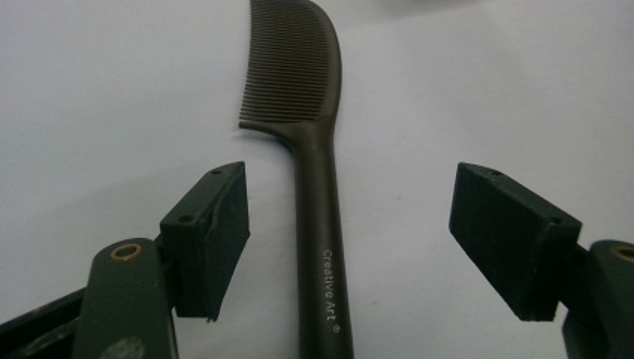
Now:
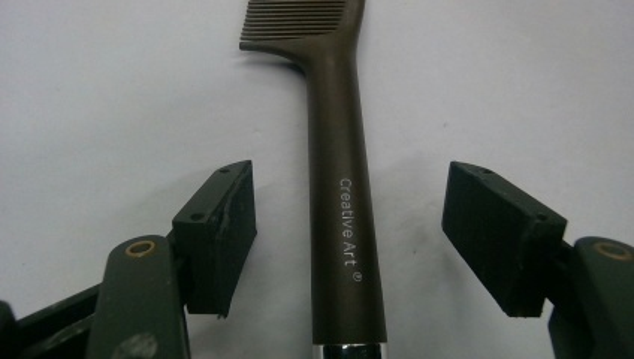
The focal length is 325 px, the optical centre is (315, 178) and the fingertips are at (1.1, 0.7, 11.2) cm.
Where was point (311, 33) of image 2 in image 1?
[298, 118]
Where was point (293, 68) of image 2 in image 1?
[283, 145]
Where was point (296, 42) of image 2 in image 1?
[286, 126]
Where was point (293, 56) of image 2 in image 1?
[284, 137]
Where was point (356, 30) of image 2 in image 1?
[334, 119]
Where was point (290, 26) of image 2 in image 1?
[281, 110]
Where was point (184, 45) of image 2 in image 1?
[189, 118]
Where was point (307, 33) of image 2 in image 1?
[294, 118]
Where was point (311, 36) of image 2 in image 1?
[298, 121]
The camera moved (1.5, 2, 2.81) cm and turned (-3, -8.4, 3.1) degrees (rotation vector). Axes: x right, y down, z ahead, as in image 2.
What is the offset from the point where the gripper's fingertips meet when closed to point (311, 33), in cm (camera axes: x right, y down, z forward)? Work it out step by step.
Match in image 1: (298, 118)
Lens distortion: small
Corrected for the turn = (298, 118) rotated by (3, 8.4, -3.1) degrees = (342, 100)
Parallax in y = 100 − 33 = 67 px
Pixels from centre = 100 − 178 = -78 px
Depth = (focal length × move down − pixels from centre × move ahead) ÷ parallax = (325 × 2 − (-78) × 2.81) ÷ 67 = (650 − (-219.18)) ÷ 67 = 869.18 ÷ 67 = 13.0 cm
Right of the camera = (x − centre x) × depth ÷ focal length = (311 − 315) × 13.0 ÷ 325 = -0.2 cm
Down from the camera = (y − centre y) × depth ÷ focal length = (33 − 178) × 13.0 ÷ 325 = -5.8 cm
From the fingertips = (right, down, depth) − fingertips = (-0.2, -5.8, 13.0) − (1.1, 0.7, 11.2) = (-1.3, -6.5, 1.8) cm
Would closing now pinch that exact spot? no
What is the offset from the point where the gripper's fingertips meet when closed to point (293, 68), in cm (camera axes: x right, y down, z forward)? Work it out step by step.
Match in image 1: (283, 145)
Lens distortion: small
Corrected for the turn = (283, 145) rotated by (3, 8.4, -3.1) degrees = (328, 128)
Parallax in y = 128 − 68 = 60 px
Pixels from centre = 128 − 178 = -50 px
Depth = (focal length × move down − pixels from centre × move ahead) ÷ parallax = (325 × 2 − (-50) × 2.81) ÷ 60 = (650 − (-140.5)) ÷ 60 = 790.5 ÷ 60 = 13.2 cm
Right of the camera = (x − centre x) × depth ÷ focal length = (293 − 315) × 13.2 ÷ 325 = -0.9 cm
Down from the camera = (y − centre y) × depth ÷ focal length = (68 − 178) × 13.2 ÷ 325 = -4.5 cm
From the fingertips = (right, down, depth) − fingertips = (-0.9, -4.5, 13.2) − (1.1, 0.7, 11.2) = (-2.0, -5.2, 2.0) cm
Would closing now pinch that exact spot? no
